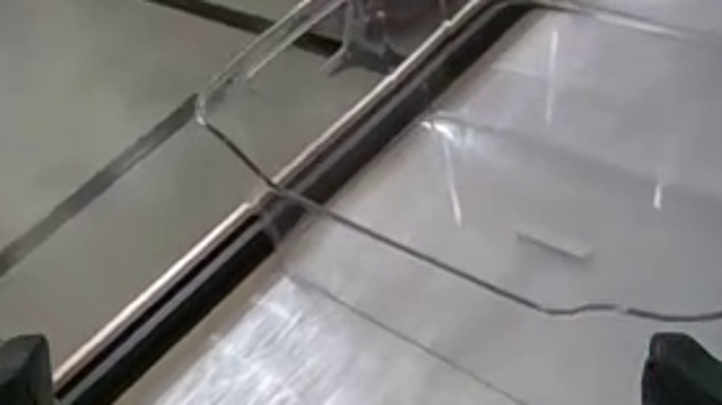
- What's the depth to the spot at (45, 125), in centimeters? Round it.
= 226
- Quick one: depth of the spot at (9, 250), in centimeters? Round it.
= 190
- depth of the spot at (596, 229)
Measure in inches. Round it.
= 17
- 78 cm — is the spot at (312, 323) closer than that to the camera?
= yes
